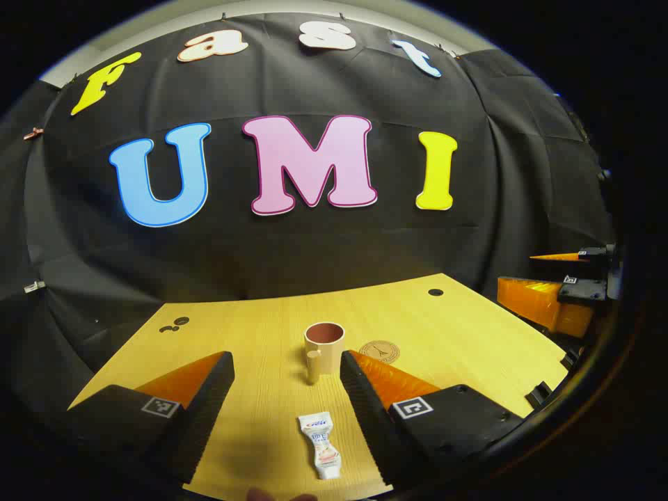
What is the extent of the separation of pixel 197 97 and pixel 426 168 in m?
0.72

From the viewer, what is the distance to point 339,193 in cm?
60.2

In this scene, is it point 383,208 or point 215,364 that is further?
point 383,208

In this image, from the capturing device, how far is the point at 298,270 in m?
0.67

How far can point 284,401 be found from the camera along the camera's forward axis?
0.996 ft

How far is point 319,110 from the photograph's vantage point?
0.50m

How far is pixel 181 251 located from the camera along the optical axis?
1.782ft

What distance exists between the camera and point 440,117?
1.827ft

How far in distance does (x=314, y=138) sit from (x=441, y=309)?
0.65 m

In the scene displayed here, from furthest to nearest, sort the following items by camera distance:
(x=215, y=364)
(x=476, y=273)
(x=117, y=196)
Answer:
(x=476, y=273) > (x=117, y=196) > (x=215, y=364)

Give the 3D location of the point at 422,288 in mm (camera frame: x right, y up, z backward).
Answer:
(319, -146, -736)

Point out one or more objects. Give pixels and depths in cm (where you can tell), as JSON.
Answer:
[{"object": "cup", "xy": [323, 351], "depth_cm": 35.7}, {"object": "toothpaste", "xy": [321, 444]}, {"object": "black cloth wall", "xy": [296, 243], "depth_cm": 63.2}, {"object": "yellowish desk", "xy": [261, 334], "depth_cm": 50.9}, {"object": "round coaster", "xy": [381, 349], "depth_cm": 45.3}]

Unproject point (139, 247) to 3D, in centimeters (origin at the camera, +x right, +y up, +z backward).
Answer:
(-58.0, 1.6, -48.4)

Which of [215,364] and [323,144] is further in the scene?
[323,144]

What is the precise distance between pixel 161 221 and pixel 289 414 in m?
0.62

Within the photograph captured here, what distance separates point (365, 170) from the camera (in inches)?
23.41

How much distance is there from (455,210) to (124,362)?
1.15m

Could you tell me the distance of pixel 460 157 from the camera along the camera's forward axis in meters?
0.64
